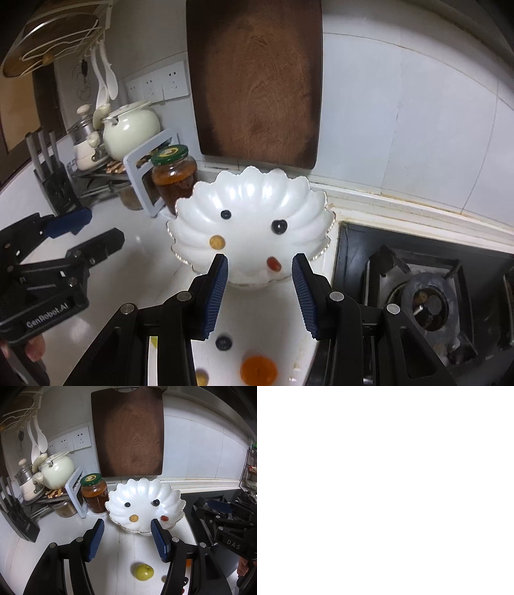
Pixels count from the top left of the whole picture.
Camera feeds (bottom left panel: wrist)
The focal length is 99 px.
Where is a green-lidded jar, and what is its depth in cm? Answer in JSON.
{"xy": [94, 492], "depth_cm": 32.2}
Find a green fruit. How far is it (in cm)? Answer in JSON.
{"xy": [144, 572], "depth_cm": 17.1}
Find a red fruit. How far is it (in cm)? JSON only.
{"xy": [165, 518], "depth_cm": 31.8}
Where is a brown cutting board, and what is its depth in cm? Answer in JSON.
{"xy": [128, 432], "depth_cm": 31.0}
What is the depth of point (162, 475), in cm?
44.9
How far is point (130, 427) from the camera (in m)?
0.297
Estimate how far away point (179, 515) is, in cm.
28.0
